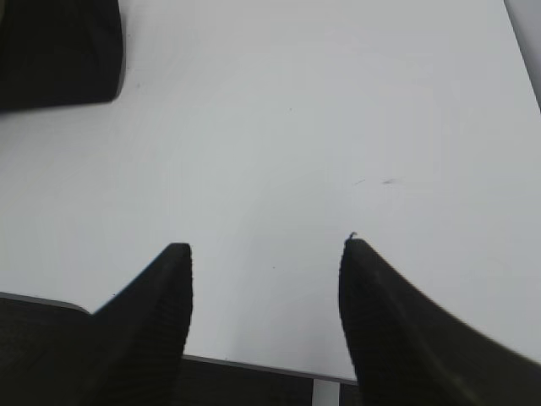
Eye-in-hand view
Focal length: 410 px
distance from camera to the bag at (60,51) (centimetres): 37.8
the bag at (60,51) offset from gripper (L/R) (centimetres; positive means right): -18.2
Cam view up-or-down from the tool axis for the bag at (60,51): up
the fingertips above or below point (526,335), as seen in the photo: above
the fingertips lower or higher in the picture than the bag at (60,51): lower
